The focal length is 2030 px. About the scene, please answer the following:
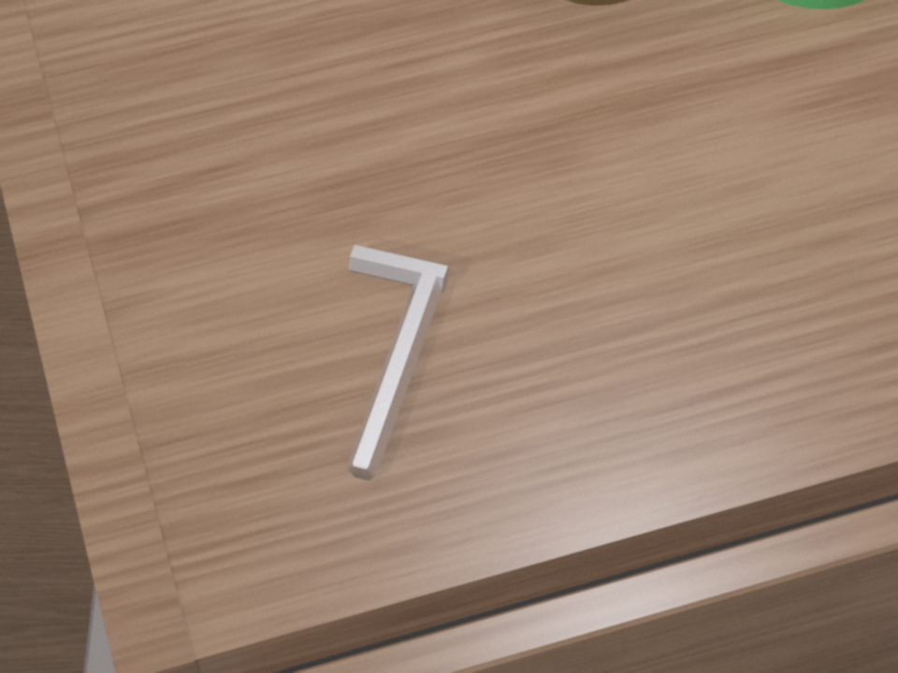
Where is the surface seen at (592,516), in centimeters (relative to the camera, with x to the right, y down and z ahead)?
(3.2, 4.0, 45.3)

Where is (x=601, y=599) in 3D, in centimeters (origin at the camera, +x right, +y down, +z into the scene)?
(3.5, 6.0, 46.2)

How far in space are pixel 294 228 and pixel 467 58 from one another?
0.229ft

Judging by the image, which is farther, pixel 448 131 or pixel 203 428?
pixel 448 131

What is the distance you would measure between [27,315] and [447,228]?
141.1 centimetres

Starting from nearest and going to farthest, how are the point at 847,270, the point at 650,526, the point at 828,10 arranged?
the point at 650,526 < the point at 847,270 < the point at 828,10

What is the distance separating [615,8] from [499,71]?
0.038 metres

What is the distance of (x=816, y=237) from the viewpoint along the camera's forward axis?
0.496 m

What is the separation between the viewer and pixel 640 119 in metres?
0.517

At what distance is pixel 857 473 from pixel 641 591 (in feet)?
0.183

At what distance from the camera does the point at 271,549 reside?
450 mm

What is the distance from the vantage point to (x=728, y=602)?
1.527ft

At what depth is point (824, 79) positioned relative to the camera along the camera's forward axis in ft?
1.719

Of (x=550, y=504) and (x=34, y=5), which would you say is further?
(x=34, y=5)

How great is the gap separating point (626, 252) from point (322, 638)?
0.122 m

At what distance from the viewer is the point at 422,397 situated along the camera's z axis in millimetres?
471

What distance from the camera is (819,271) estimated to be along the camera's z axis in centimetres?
49.0

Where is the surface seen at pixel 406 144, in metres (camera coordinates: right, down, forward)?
(-0.011, -0.049, 0.513)

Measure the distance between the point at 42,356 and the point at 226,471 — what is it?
0.181 ft

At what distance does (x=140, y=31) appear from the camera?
21.10 inches

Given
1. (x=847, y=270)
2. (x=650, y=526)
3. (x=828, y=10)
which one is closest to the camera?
(x=650, y=526)

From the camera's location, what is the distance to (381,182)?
507 mm

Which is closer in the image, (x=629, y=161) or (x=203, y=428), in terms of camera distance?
(x=203, y=428)
